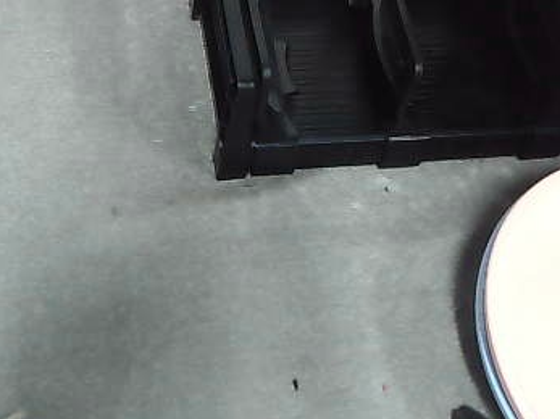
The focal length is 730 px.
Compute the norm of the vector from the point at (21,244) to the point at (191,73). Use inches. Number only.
5.3
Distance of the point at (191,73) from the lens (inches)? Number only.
16.1
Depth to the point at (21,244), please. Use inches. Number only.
13.6
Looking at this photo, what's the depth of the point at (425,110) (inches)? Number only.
16.2
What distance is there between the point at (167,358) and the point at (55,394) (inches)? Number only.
2.0
